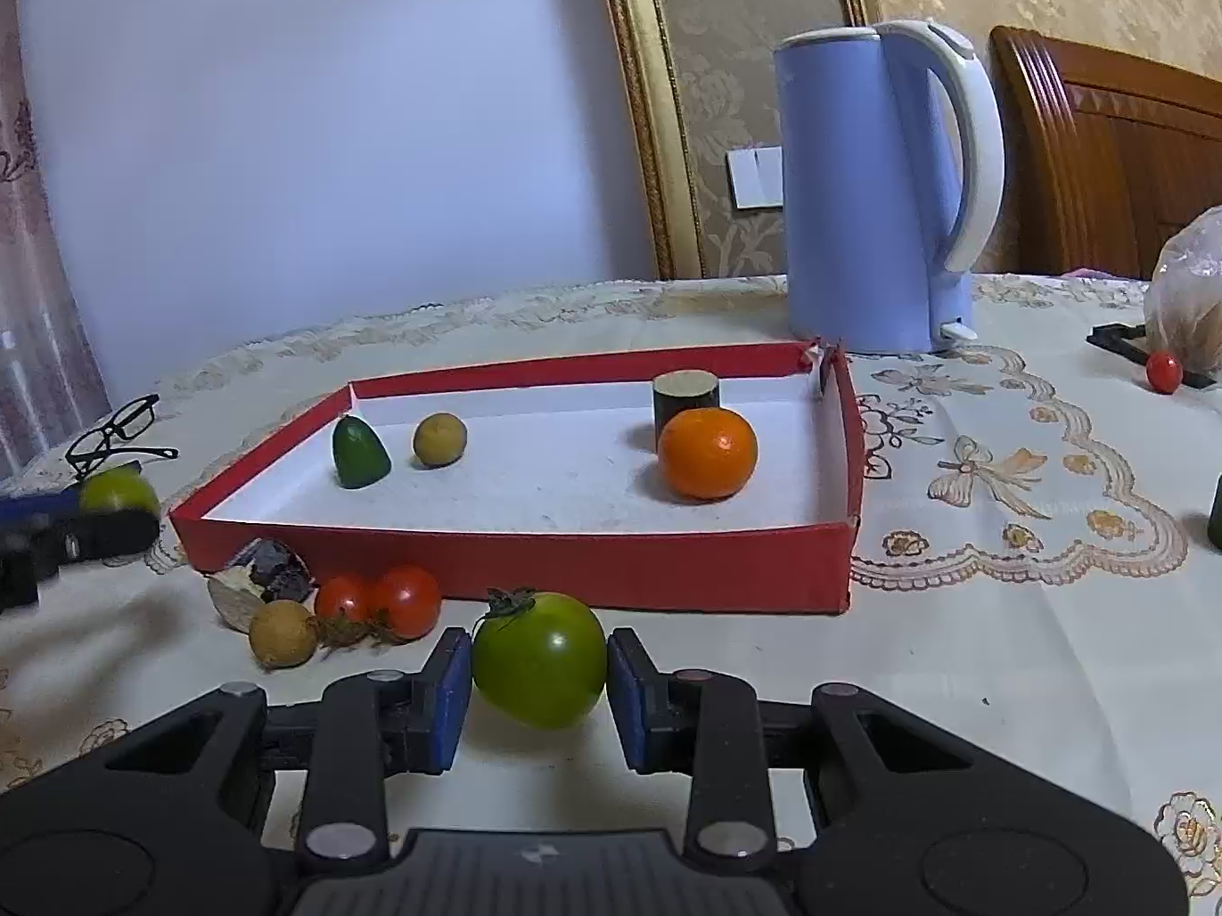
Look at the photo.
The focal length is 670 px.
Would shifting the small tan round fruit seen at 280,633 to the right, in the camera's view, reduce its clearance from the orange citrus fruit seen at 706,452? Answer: Yes
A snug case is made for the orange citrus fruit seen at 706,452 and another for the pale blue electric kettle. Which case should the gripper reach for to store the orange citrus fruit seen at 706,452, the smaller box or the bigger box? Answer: The smaller box
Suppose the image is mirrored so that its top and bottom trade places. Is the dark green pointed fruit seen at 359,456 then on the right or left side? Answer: Left
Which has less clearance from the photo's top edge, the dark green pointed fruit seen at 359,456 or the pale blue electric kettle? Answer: The pale blue electric kettle
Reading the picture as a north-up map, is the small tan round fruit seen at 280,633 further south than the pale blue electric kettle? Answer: Yes
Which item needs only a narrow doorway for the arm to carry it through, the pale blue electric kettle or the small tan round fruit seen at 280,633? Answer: The small tan round fruit
